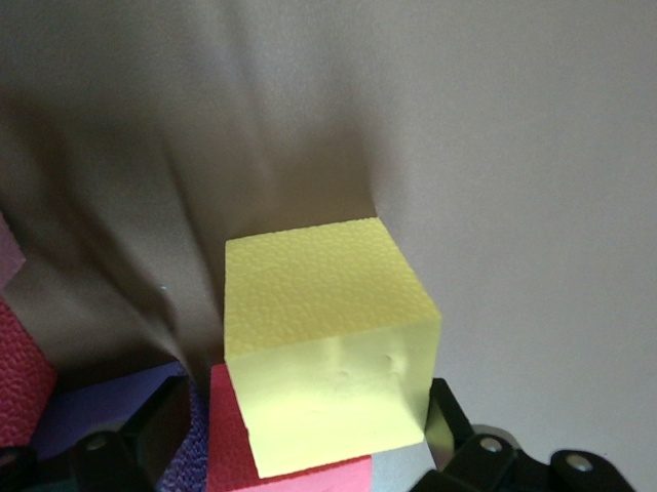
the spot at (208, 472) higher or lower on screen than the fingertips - lower
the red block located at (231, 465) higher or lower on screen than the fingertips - lower
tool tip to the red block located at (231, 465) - 3.7 centimeters
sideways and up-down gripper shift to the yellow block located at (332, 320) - right 1.1 centimeters, up 4.7 centimeters
